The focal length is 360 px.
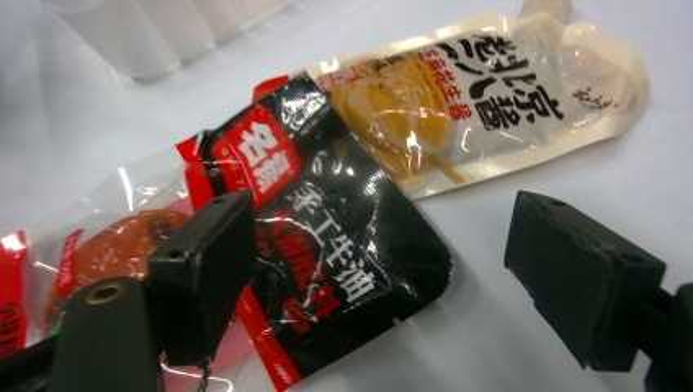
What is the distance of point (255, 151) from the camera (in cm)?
14.6

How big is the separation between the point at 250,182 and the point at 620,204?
0.136m

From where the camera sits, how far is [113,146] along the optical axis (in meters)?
0.194

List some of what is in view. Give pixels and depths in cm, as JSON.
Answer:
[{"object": "cream spout pouch", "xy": [482, 105], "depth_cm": 14.1}]

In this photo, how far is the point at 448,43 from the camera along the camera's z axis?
166 millimetres

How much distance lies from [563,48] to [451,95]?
60 mm

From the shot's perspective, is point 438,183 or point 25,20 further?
point 25,20

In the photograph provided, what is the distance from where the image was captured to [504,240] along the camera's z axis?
0.413 feet

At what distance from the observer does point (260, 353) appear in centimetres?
11.0

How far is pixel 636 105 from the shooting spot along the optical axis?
5.21 inches

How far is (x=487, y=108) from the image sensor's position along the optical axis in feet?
0.459

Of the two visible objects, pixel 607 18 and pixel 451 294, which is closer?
pixel 451 294

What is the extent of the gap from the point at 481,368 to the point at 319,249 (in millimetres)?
61

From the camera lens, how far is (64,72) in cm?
24.7

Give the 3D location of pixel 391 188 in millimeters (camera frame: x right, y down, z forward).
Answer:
(15, -2, 117)

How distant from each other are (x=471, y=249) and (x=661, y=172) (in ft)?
0.247

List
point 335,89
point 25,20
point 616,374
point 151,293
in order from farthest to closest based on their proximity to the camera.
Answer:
1. point 25,20
2. point 335,89
3. point 616,374
4. point 151,293

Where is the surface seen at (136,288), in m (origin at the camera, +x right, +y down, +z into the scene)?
(-0.037, 0.016, 0.062)
